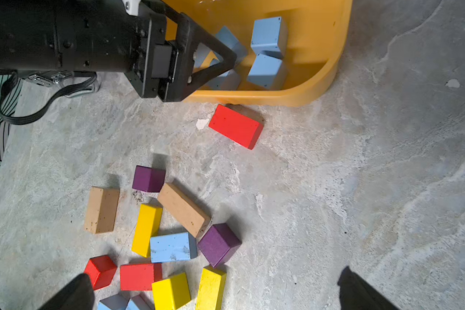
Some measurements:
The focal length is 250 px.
Taking depth into account, the yellow bar at (209, 296) and the purple cube at (219, 242) are 6.1 cm apart.
The real-world width of the purple cube at (219, 242) is close to 3.7 cm.
